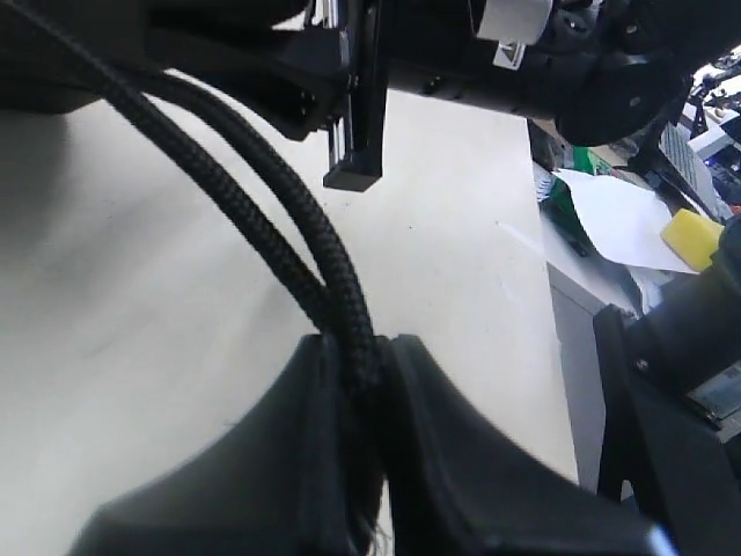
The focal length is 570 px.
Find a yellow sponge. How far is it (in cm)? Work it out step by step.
Location: (689, 238)
Endpoints: (681, 258), (703, 216)
Apparent size = √((703 - 681)² + (258 - 216)²) = 47 px
Actual size ≈ 8.3 cm
Distance = focal length × actual size / apparent size = 570 × 8.3 / 47 = 100.7 cm
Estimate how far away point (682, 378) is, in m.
0.440
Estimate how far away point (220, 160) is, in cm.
39.0
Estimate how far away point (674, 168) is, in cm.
116.7
